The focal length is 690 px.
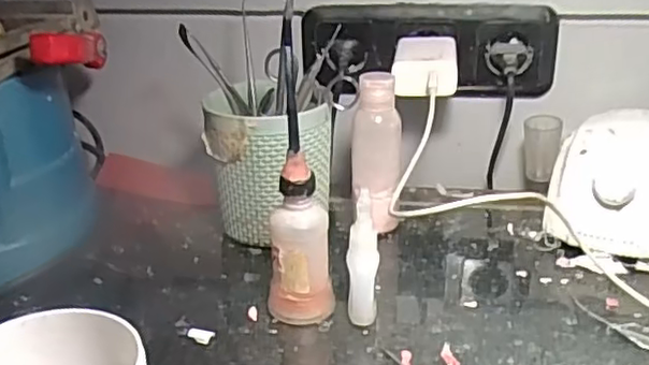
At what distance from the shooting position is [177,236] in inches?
21.64

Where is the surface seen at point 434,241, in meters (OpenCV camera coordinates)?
(0.085, 0.045, 0.535)

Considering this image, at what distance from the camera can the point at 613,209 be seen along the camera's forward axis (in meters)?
0.493

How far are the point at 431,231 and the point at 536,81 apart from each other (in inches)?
6.70

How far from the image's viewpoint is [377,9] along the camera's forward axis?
59.9 centimetres

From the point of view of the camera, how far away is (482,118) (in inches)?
24.60

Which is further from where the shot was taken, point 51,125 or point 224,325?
point 51,125

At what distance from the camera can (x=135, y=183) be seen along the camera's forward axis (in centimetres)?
61.8

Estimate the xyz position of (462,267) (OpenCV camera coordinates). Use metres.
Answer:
(0.100, 0.062, 0.499)

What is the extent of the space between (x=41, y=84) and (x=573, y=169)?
0.389 meters

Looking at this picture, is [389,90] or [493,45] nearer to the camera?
[389,90]

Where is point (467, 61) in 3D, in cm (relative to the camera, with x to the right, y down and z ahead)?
(12.5, -10.5, 60.1)

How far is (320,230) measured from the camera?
42.4cm

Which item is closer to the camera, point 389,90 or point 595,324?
point 595,324

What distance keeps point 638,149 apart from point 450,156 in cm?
17.1

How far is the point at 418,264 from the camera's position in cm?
50.6

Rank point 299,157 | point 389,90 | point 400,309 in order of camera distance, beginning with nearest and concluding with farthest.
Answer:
point 299,157 → point 400,309 → point 389,90

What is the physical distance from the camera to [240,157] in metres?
0.490

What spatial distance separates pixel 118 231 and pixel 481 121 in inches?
12.99

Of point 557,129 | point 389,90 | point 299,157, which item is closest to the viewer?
point 299,157

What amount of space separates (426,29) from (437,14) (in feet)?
0.053

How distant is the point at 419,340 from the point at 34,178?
28.6 cm

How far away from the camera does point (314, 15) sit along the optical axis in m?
0.615
